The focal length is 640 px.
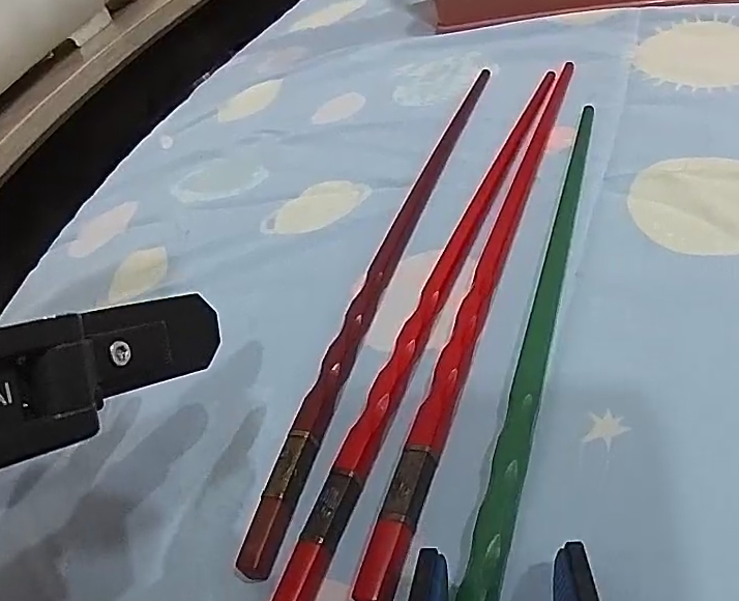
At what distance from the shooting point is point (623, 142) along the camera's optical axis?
0.213 metres

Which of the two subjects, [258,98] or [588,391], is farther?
[258,98]

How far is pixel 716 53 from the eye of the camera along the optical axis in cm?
23.8

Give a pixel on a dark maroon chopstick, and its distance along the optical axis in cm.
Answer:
(364, 303), 19.9 cm

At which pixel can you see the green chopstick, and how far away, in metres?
(539, 338), 0.160 metres

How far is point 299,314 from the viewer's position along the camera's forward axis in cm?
21.1

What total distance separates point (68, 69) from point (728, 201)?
0.472 metres

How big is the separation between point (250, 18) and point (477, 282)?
0.696m

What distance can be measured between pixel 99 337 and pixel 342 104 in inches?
9.05

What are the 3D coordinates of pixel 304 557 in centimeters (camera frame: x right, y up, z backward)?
(-1.7, -5.9, -14.1)

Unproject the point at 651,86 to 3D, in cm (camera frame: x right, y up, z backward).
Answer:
(10.9, 9.2, -23.5)

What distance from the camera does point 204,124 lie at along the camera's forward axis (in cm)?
38.9

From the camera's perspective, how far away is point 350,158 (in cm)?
27.6

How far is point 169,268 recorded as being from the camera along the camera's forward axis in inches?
10.72

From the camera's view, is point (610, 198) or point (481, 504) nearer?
point (481, 504)

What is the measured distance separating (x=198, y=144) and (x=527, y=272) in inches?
9.96

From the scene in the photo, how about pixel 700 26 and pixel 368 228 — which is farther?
pixel 700 26

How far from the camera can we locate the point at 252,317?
22.1 centimetres

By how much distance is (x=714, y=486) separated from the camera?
116 mm
